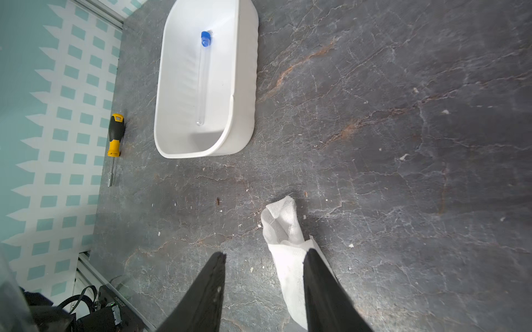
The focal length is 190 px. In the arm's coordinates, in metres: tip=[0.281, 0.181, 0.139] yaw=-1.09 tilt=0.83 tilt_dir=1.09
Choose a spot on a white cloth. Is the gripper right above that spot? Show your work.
White cloth: at (289, 247)
Going straight down, the gripper lands at: (326, 230)
Error right in the picture: about -0.028 m
Error up in the picture: about -0.013 m
Picture right, in the arm's axes = (cos(yaw), sin(yaw)) = (cos(-1.09), sin(-1.09)) = (0.462, -0.887)
Picture up, in the arm's axes = (-sin(yaw), cos(yaw)) = (0.887, 0.462)
Move = error right * picture right + error up * picture up = -0.028 * (0.462, -0.887) + (-0.013) * (0.887, 0.462) = (-0.024, 0.019) m
Goal = tip + move = (0.281, 0.181) + (-0.024, 0.019) = (0.257, 0.200) m
Length of the move = sqrt((-0.024)^2 + 0.019^2) = 0.031 m
Lined up (within 0.02 m)? 0.031 >= 0.02, so no
